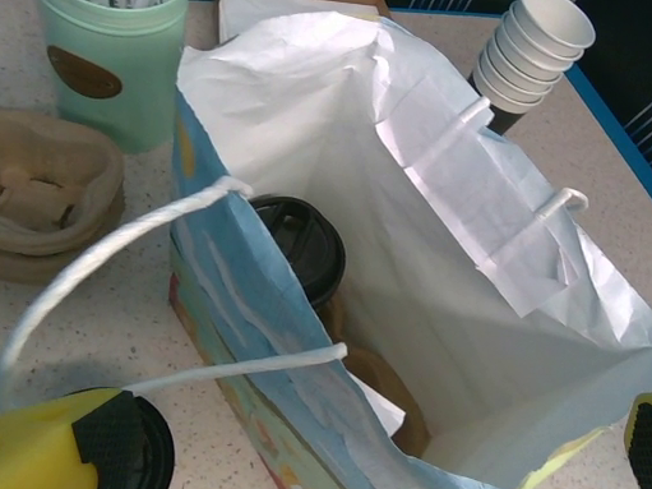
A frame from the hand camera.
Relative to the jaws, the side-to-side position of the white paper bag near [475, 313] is 0.055 meters right.
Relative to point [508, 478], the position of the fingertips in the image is higher.
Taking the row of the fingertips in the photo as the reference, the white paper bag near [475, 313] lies above it.
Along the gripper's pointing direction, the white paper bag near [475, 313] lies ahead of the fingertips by 0.171 meters.
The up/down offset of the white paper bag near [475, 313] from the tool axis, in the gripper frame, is 0.100 meters down.
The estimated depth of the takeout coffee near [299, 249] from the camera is 0.323 meters.
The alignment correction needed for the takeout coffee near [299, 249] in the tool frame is 0.053 meters left and 0.083 meters down.
